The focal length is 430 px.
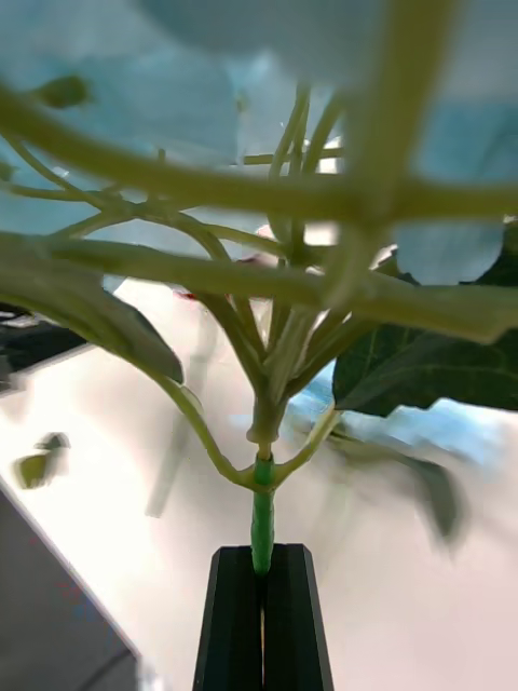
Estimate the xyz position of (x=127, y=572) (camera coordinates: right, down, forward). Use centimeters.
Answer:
(-14.8, 26.6, 49.5)

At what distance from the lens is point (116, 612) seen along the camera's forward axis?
50.2 centimetres

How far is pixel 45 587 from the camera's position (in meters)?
2.03

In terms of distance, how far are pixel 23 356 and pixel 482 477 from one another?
1.063 ft

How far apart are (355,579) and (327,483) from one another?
0.07 meters

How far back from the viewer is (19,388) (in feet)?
2.39

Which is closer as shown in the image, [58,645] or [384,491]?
[384,491]

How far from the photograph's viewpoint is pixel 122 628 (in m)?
0.49

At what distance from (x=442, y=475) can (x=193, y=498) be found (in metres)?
0.25

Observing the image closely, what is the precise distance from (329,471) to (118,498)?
0.987ft

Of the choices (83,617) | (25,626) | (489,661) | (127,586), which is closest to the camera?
(489,661)

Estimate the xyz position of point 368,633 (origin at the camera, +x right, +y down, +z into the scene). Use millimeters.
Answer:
(85, 212, 311)

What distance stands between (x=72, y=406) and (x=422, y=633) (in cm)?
50.8

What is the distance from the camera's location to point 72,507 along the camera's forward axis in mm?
585

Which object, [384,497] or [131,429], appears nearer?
[384,497]

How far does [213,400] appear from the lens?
0.43 m

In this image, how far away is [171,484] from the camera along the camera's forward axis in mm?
463

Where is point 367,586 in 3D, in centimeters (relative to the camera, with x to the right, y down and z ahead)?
(8.5, 18.0, 31.5)

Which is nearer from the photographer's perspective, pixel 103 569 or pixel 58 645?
pixel 103 569

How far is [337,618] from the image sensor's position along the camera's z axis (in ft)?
1.07

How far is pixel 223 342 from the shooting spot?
0.43 metres

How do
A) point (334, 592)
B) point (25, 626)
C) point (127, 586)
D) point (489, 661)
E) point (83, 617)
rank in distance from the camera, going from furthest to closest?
point (25, 626), point (83, 617), point (127, 586), point (334, 592), point (489, 661)

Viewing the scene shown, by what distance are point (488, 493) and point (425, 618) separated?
3.87 inches
